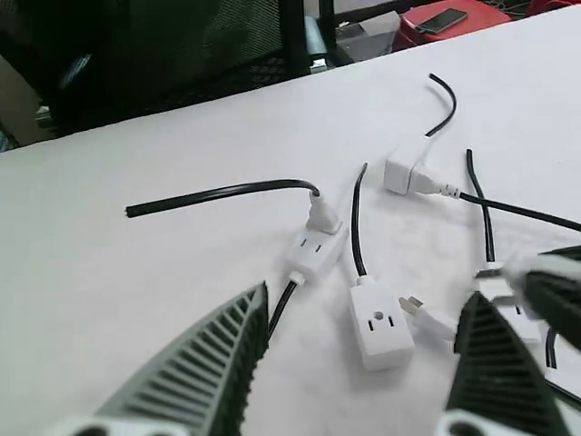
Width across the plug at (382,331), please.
My estimate is 3.1 centimetres.
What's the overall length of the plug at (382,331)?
Looks like 6.1 centimetres.
